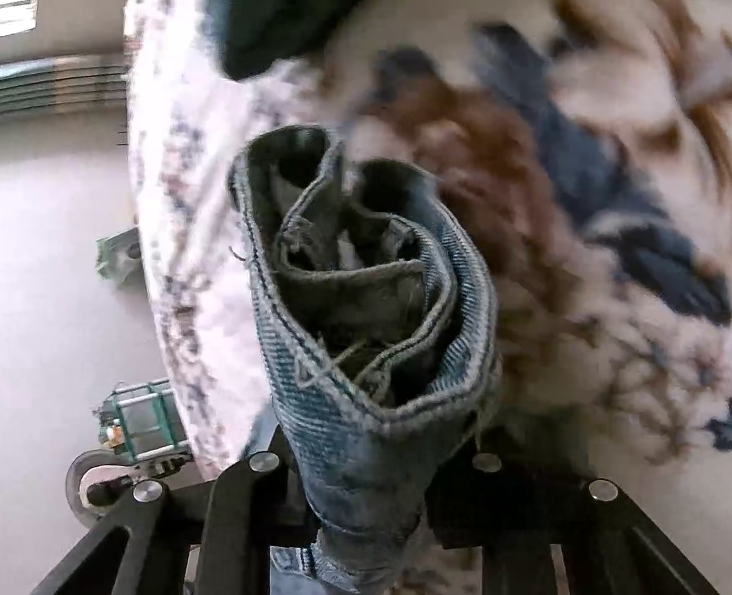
> How far into the scene is the spot at pixel (x=510, y=362), counting from the camera?
208 mm
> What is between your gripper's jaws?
A rolled or folded piece of blue denim is between the jaws.
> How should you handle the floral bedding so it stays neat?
Gently, without dragging or bunching it
> The bedspread @ (x=661, y=174) is it farther from camera than the spot at pixel (x=81, y=195)?
No
> Find the depth of the spot at pixel (x=534, y=120).
173 mm
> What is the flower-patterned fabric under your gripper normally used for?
Covering a bed
